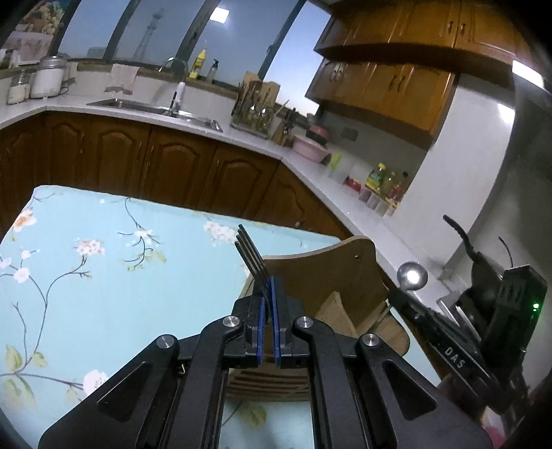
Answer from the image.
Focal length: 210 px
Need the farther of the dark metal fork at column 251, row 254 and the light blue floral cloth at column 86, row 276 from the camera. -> light blue floral cloth
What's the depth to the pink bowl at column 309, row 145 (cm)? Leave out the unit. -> 143.7
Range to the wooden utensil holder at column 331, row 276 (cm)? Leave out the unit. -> 16.1
